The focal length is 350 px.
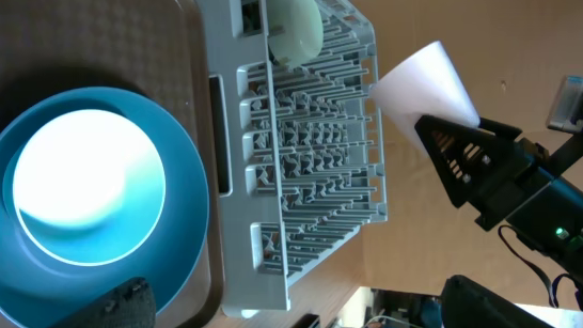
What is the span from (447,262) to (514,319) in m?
0.922

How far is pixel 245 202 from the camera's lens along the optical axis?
43.0cm

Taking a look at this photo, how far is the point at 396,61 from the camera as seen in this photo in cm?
89.9

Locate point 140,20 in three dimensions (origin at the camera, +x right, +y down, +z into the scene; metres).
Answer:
(-0.159, -0.151, 0.368)

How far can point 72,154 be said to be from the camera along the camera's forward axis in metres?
0.295

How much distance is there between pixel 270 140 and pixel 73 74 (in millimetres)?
205

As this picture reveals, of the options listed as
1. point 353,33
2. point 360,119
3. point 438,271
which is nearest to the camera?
point 353,33

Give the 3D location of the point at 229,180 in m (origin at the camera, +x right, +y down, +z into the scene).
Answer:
(-0.078, 0.020, 0.435)

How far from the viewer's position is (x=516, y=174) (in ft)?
0.845

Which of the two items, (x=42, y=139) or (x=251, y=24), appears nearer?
(x=42, y=139)

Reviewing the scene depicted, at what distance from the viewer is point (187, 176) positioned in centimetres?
37.0

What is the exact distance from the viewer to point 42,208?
27.4 cm

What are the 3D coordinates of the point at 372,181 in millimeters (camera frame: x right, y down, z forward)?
(198, 42, 852)

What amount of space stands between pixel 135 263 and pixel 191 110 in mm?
187

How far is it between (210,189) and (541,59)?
2.526 feet

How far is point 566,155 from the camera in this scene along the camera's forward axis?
0.844 ft

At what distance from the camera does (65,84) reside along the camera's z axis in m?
0.297

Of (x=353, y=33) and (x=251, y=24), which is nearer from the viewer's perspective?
(x=251, y=24)

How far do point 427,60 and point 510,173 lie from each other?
113mm

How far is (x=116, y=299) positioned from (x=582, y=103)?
0.315 m

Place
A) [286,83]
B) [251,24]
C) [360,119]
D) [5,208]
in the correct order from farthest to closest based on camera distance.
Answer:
[360,119] → [286,83] → [251,24] → [5,208]

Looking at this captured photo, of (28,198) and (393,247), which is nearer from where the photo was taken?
(28,198)

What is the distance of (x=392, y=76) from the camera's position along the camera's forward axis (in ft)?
0.990
